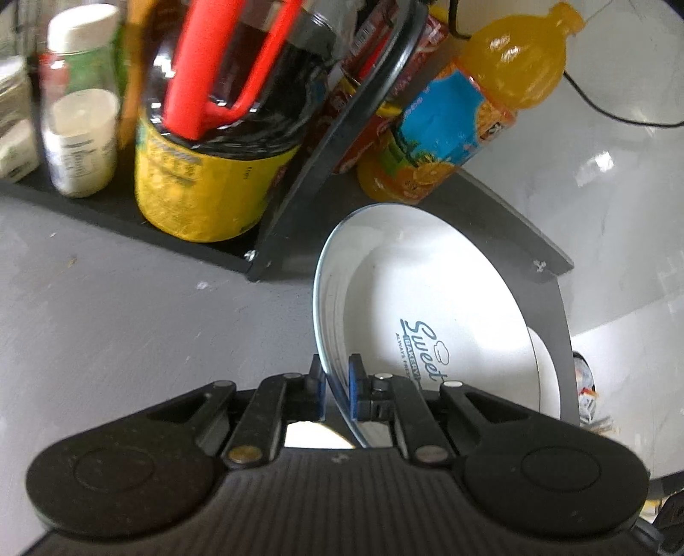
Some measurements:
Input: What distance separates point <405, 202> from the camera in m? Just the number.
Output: 0.312
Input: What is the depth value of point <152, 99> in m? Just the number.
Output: 0.112
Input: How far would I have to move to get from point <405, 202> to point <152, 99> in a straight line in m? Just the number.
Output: 0.254
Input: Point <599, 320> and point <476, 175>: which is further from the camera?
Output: point <599, 320>
